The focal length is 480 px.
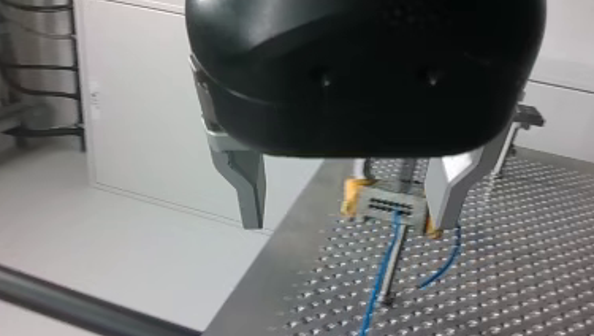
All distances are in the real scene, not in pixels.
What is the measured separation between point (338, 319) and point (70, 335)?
1077 mm

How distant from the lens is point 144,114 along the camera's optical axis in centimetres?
165.4

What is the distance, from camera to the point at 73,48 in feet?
6.20

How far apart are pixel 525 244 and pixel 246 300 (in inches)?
13.61

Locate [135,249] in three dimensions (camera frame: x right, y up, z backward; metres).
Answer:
(-0.523, -0.265, -1.571)

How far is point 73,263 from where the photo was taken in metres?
1.48

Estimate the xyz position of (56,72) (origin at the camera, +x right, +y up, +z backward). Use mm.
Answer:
(-944, 375, -1942)

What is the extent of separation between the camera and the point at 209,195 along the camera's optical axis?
1727mm

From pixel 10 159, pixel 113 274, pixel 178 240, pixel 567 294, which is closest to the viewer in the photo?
pixel 567 294

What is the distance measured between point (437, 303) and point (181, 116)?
1.31m

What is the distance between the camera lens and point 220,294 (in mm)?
1436

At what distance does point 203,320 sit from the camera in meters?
1.33

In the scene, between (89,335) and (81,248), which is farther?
(81,248)

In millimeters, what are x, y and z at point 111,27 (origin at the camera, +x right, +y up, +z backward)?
(-585, 442, -1564)

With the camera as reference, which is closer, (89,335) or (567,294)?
(567,294)

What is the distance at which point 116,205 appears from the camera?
1.78 meters

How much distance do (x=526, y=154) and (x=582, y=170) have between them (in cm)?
9.0

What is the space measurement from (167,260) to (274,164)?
46.7 cm

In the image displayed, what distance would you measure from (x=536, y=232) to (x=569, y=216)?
0.09m

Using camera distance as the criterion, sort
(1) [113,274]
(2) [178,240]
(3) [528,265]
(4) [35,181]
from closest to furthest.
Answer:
(3) [528,265] → (1) [113,274] → (2) [178,240] → (4) [35,181]

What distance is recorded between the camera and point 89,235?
5.279 ft

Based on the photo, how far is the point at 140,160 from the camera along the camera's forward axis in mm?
1742

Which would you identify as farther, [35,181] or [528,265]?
[35,181]
